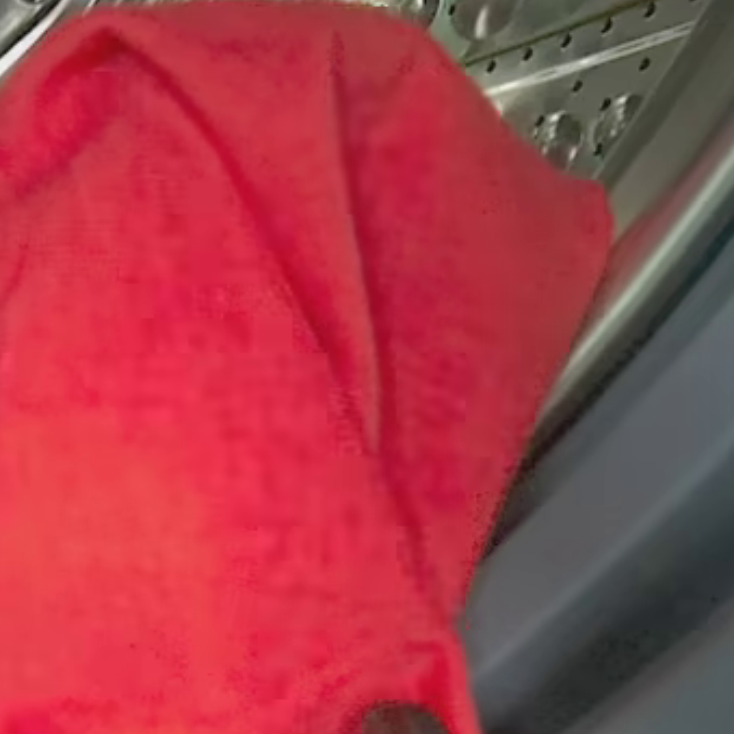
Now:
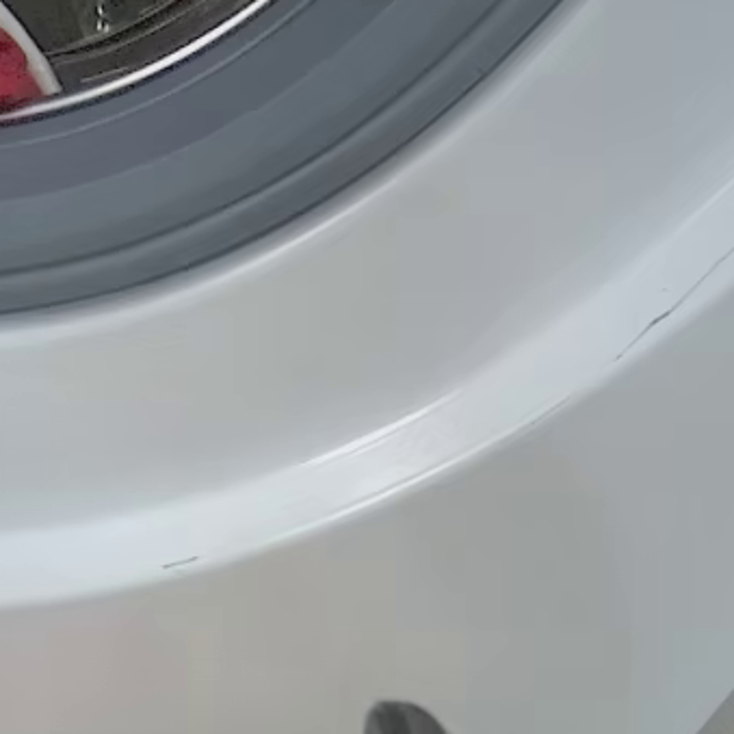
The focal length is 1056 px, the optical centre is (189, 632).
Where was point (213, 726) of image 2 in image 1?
out of view
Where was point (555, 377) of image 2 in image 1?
out of view
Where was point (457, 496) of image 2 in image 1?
out of view
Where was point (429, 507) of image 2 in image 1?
out of view
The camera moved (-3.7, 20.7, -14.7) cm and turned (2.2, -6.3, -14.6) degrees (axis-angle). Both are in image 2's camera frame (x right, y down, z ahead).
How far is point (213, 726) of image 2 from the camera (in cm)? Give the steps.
Match in image 1: out of view, so can't triangulate
Depth by eye ≈ 36.1 cm
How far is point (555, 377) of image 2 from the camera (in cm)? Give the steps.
Match in image 1: out of view, so can't triangulate
Depth by eye ≈ 27.3 cm
